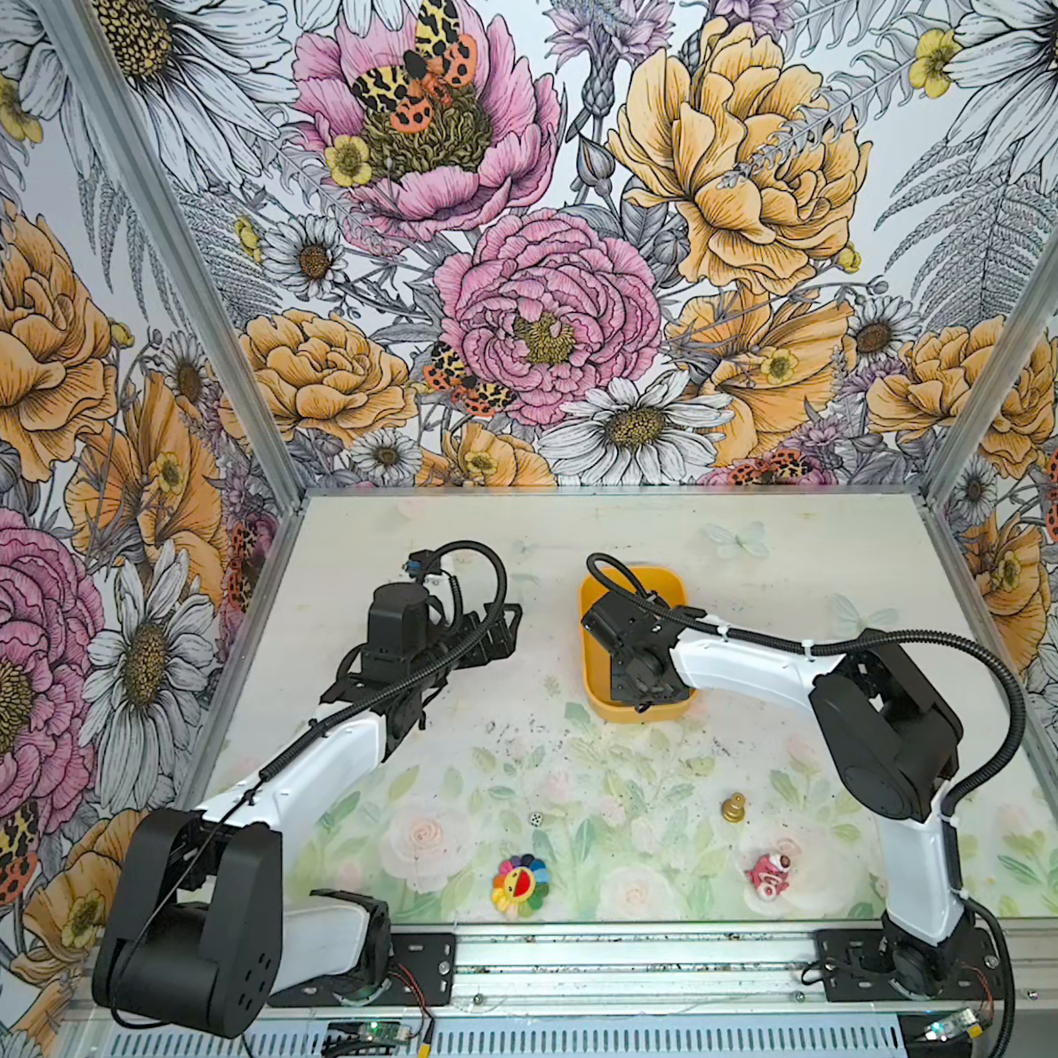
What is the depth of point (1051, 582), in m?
0.982
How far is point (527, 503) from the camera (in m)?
1.231
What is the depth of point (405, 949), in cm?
76.6
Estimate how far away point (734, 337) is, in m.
1.048
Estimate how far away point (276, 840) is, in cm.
43.8
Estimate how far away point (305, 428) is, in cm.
117.6
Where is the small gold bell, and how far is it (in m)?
(733, 810), 0.850 m
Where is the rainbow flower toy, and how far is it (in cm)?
(521, 883), 80.0 cm
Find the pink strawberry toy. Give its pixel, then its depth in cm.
(770, 877), 77.6 cm
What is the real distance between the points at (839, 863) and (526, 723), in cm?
43.7
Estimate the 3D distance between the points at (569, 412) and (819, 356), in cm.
41.1
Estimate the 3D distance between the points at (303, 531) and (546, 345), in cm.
53.9
